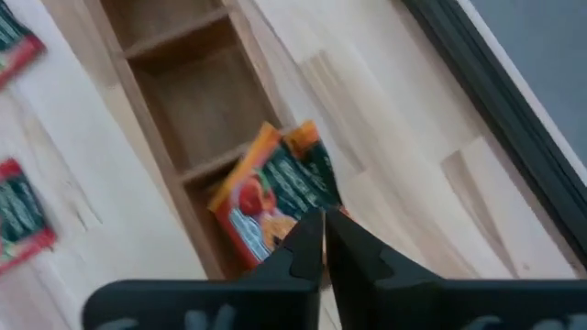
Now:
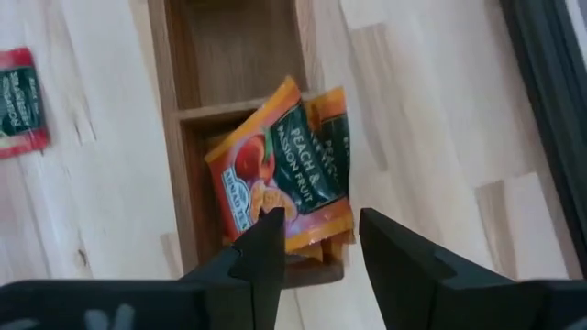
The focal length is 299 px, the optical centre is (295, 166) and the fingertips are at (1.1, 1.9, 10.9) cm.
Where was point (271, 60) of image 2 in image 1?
[241, 108]
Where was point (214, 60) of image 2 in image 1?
[190, 122]
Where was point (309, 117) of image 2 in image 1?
[291, 150]
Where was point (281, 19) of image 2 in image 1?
[238, 72]
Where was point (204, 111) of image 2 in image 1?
[200, 169]
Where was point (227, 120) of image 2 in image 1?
[219, 171]
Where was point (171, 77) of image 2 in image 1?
[163, 150]
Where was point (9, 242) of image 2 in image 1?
out of view
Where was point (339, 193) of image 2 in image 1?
[335, 203]
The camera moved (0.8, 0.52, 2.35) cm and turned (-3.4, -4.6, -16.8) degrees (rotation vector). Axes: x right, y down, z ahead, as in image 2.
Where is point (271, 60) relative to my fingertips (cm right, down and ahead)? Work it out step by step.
In image 1: (241, 108)
Lens distortion: small
Corrected for the turn = (241, 108) rotated by (3.4, 4.6, 16.8) degrees = (286, 80)
Shift in y = 80 - 60 = 20 px
Pixels from centre = 80 - 166 = -86 px
Depth = (focal length · move down - pixels from centre · move ahead) / shift = (299 · 0.52 - (-86) · 2.35) / 20 = (155.48 - (-202.1)) / 20 = 357.58 / 20 = 17.9 cm
Right of the camera = (x - centre x) · depth / focal length = (271 - 295) · 17.9 / 299 = -1.4 cm
Down from the camera = (y - centre y) · depth / focal length = (60 - 166) · 17.9 / 299 = -6.3 cm
From the fingertips = (right, down, depth) - fingertips = (-1.4, -6.3, 17.9) - (1.1, 1.9, 10.9) = (-2.5, -8.2, 7.0) cm
Is that point where the fingertips would close? no
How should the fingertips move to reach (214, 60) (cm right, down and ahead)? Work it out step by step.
In image 1: (190, 122)
Lens distortion: small
Corrected for the turn = (190, 122) rotated by (3.4, 4.6, 16.8) degrees = (234, 80)
Shift in x = 234 - 214 = 20 px
Pixels from centre = 234 - 295 = -61 px
Depth = (focal length · move right - pixels from centre · move ahead) / shift = (299 · 0.8 - (-61) · 2.35) / 20 = (239.2 - (-143.35)) / 20 = 382.55 / 20 = 19.1 cm
Right of the camera = (x - centre x) · depth / focal length = (214 - 295) · 19.1 / 299 = -5.2 cm
Down from the camera = (y - centre y) · depth / focal length = (60 - 166) · 19.1 / 299 = -6.8 cm
From the fingertips = (right, down, depth) - fingertips = (-5.2, -6.8, 19.1) - (1.1, 1.9, 10.9) = (-6.3, -8.7, 8.2) cm
Is that point where the fingertips would close? no
